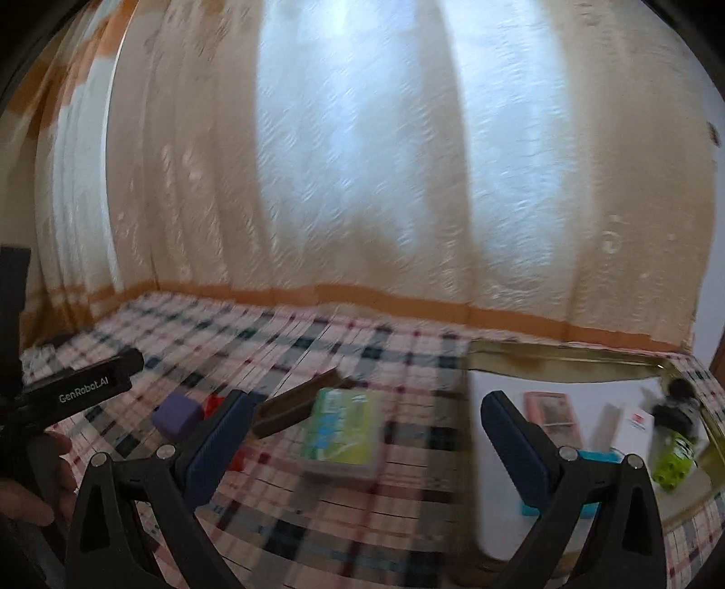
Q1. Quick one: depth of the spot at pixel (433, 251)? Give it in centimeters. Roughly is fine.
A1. 32 cm

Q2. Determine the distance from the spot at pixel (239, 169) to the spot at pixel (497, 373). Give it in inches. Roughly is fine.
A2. 16 in

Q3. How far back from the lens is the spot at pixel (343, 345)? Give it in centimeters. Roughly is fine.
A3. 32 cm

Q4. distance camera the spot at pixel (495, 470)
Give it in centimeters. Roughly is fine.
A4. 16 cm

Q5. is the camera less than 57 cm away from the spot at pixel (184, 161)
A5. yes

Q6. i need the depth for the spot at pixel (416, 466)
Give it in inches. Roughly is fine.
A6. 7 in

